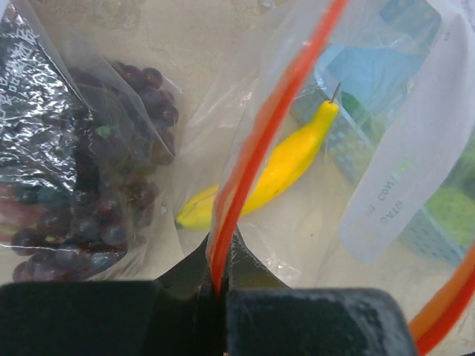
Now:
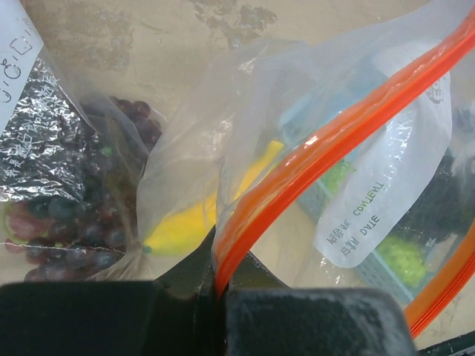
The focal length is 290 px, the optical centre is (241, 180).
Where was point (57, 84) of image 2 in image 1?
[36, 41]
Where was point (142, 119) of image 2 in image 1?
[152, 91]
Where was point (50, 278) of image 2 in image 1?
[37, 278]
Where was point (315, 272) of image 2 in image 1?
[341, 271]
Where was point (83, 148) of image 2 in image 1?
[72, 128]
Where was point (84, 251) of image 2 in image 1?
[76, 250]
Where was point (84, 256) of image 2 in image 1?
[77, 256]
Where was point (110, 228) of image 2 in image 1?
[109, 223]
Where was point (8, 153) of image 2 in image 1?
out of view
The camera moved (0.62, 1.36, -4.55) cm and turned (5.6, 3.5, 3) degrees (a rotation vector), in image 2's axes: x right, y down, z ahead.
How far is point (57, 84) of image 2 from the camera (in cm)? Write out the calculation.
Match in image 1: (36, 41)
Lens distortion: small
Without the rotation = (36, 41) rotated by (-5.6, -3.5, -3) degrees = (11, 80)
Disparity in x = 11 - 57 = -46 px
Pixels from centre = 11 - 241 = -230 px
Depth = (focal length × move right - pixels from centre × move ahead) / disparity = (290 × 0.62 - (-230) × (-4.55)) / (-46) = (179.8 - 1046.5) / (-46) = -866.7 / (-46) = 18.8 cm
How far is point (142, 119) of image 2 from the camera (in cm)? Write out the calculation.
Match in image 1: (152, 91)
Lens distortion: small
Without the rotation = (152, 91) rotated by (-5.6, -3.5, -3) degrees = (131, 125)
Disparity in x = 131 - 142 = -11 px
Pixels from centre = 131 - 241 = -110 px
Depth = (focal length × move right - pixels from centre × move ahead) / disparity = (290 × 0.62 - (-110) × (-4.55)) / (-11) = (179.8 - 500.5) / (-11) = -320.7 / (-11) = 29.2 cm
